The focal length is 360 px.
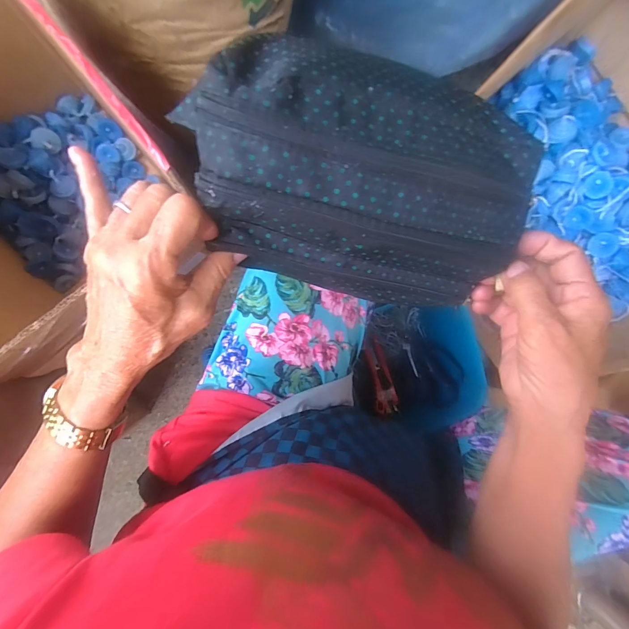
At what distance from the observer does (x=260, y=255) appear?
24.0cm

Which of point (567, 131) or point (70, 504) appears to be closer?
point (70, 504)

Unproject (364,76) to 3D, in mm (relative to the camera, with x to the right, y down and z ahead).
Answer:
(29, -139, 209)

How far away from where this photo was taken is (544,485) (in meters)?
0.241

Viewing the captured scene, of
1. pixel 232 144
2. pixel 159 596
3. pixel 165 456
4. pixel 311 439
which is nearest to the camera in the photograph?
pixel 159 596

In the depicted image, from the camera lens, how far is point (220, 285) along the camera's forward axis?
0.770 ft

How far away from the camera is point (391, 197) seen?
0.216m

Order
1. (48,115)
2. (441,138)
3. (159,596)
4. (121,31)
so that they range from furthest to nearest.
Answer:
1. (48,115)
2. (121,31)
3. (441,138)
4. (159,596)

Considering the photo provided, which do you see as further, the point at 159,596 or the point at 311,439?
the point at 311,439

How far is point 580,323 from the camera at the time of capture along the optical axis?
225mm

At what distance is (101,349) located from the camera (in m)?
0.220

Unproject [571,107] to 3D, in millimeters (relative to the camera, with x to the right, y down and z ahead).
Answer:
(351, -283, 489)

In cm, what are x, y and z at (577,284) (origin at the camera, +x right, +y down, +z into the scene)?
(17.3, -2.0, 23.5)

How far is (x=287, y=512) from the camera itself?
0.196 m

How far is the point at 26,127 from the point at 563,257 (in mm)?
707

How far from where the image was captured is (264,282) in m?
0.348

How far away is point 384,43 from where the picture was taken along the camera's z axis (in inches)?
22.92

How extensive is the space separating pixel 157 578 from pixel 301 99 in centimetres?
24.6

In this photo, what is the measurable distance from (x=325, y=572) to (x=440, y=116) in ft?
0.850

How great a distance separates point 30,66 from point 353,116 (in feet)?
1.850

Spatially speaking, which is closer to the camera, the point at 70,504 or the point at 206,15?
the point at 70,504

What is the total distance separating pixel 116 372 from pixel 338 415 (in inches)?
7.71

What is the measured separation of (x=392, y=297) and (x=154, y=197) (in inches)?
7.05
